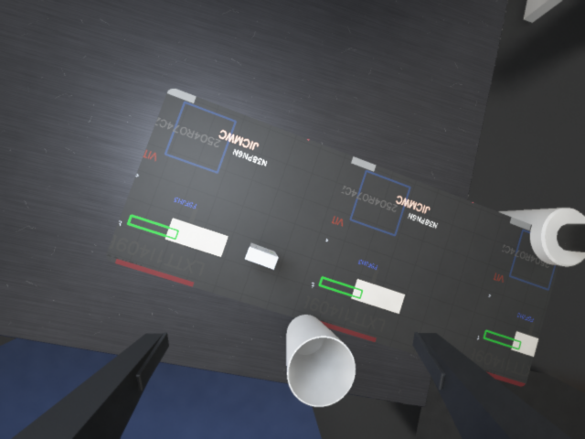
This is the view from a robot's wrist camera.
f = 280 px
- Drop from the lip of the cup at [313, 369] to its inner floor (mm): 93 millimeters
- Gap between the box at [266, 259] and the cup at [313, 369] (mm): 79 millimeters
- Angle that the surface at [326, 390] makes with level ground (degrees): 85°
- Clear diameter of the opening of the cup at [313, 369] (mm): 70 millimeters
